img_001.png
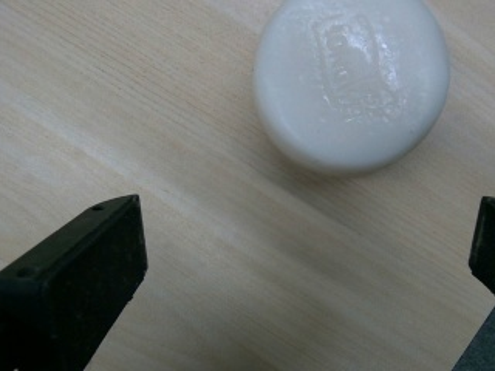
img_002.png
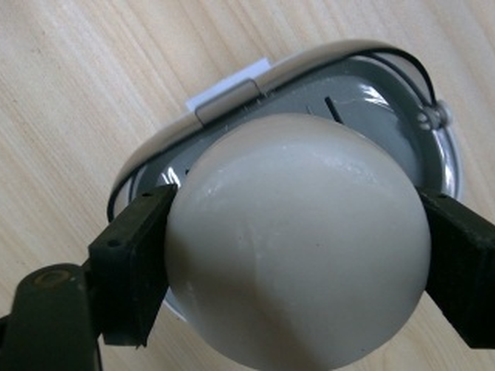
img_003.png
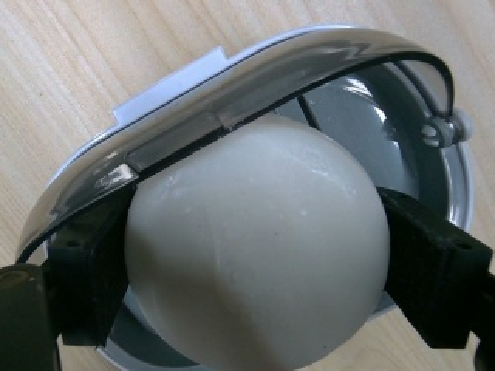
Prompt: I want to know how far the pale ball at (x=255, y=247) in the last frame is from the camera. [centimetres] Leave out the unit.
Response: 7.3

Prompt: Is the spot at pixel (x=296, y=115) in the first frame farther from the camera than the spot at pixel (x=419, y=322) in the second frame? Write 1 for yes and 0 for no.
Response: 0

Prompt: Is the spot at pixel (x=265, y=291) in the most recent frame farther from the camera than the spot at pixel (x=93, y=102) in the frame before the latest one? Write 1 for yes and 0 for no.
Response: 0

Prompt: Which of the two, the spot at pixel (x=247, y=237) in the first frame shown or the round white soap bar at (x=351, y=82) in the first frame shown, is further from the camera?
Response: spot at pixel (x=247, y=237) in the first frame shown

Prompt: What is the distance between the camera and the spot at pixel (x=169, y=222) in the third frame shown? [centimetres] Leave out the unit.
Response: 7.3

